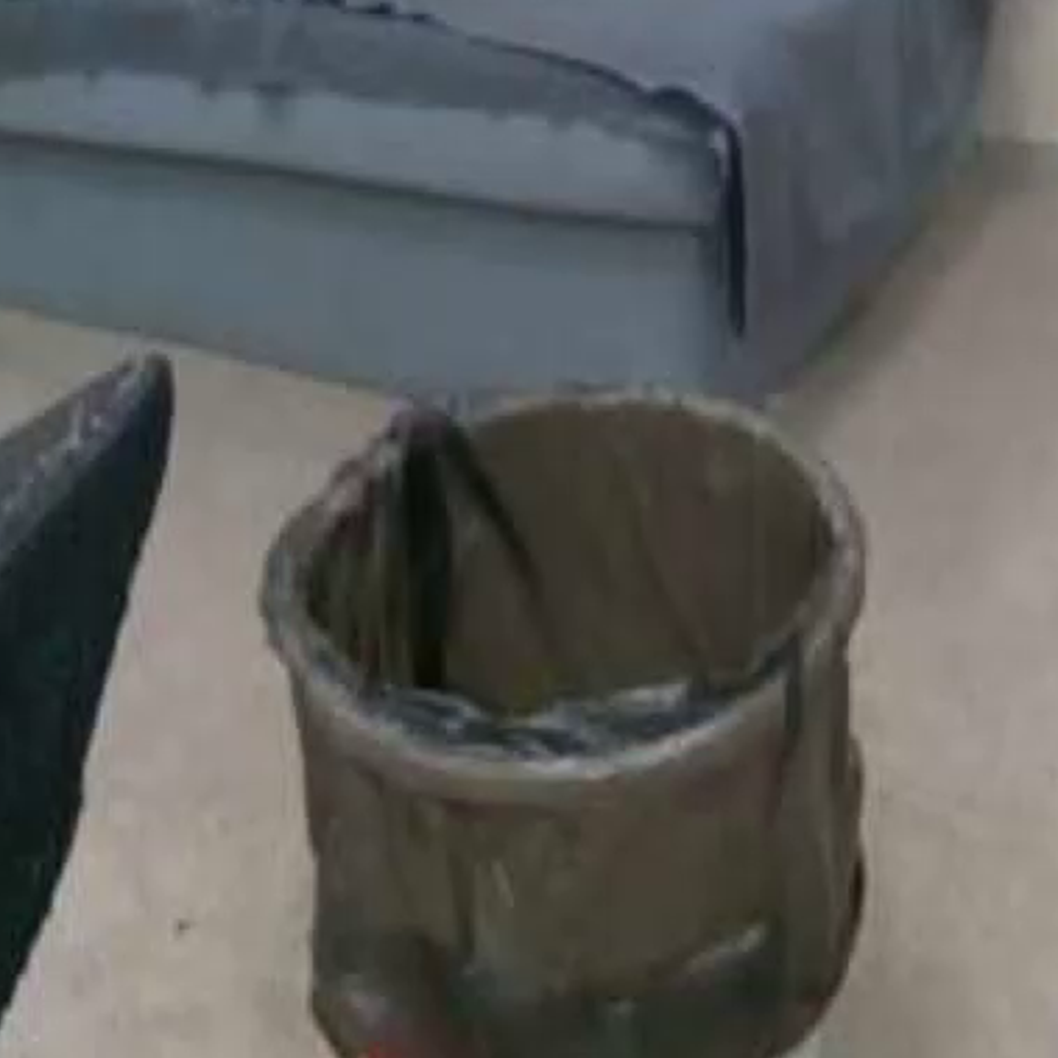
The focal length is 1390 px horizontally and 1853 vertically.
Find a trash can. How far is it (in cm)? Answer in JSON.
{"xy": [556, 621], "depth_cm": 71.9}
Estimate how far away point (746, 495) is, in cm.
66.2
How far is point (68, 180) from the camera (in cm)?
153.5
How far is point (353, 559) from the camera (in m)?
0.642
